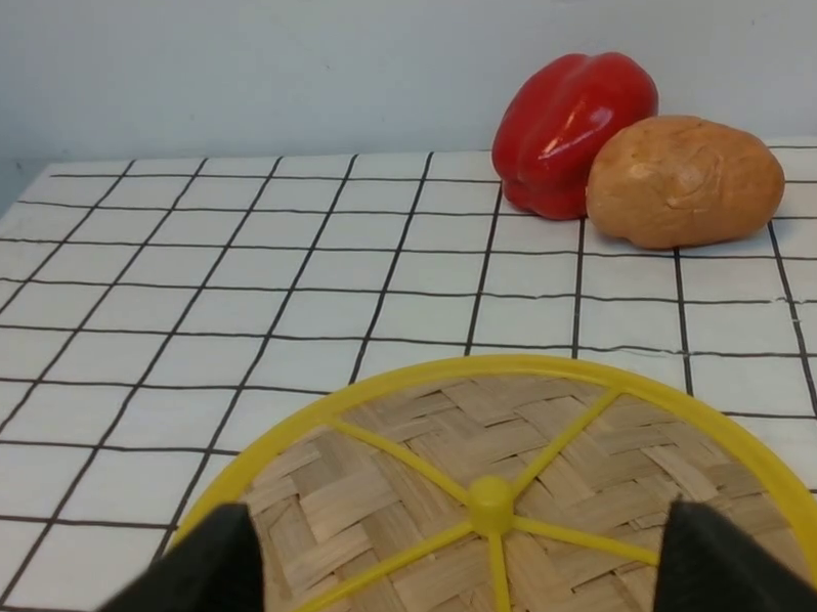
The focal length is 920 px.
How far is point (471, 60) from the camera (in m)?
0.534
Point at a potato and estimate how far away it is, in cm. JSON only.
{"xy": [681, 177], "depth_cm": 42.5}
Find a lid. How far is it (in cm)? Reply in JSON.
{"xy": [558, 439], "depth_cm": 31.9}
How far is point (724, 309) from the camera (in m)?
0.424
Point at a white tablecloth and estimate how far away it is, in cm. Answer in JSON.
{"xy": [118, 296], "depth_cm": 46.7}
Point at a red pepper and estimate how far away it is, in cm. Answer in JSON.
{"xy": [568, 127], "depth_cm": 45.7}
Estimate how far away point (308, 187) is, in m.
0.551
